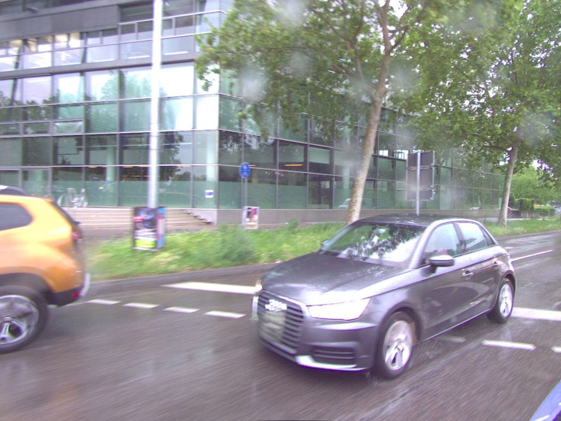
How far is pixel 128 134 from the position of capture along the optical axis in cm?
3440

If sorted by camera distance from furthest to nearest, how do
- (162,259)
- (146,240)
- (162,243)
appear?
(162,243) > (146,240) > (162,259)

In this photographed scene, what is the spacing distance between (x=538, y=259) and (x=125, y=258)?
11.1 m

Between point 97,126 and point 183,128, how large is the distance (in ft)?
80.4

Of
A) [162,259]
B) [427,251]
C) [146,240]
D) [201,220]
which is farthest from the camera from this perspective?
[201,220]

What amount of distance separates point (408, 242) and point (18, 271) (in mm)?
4736

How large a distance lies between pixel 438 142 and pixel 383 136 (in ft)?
35.4

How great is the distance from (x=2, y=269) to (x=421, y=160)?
53.0 feet

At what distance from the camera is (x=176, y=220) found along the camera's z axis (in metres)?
19.1

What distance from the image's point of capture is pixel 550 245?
13750 mm

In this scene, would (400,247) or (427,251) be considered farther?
(400,247)

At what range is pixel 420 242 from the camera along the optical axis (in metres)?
3.76

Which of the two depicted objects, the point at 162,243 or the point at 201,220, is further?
the point at 201,220

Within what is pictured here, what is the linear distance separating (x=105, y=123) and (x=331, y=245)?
142 feet

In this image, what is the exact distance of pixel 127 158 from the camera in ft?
136

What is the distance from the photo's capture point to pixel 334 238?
15.1 ft

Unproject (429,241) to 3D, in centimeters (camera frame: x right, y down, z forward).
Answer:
(161, 32, 370)

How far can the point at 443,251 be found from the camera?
4.21 m

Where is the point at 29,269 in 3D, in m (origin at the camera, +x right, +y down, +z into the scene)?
(-2.61, 0.59, 3.74)

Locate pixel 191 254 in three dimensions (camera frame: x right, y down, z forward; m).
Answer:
(-2.09, 1.01, 8.30)

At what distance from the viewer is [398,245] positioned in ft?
16.4

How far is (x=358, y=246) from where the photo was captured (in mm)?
4974

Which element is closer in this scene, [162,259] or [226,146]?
[162,259]
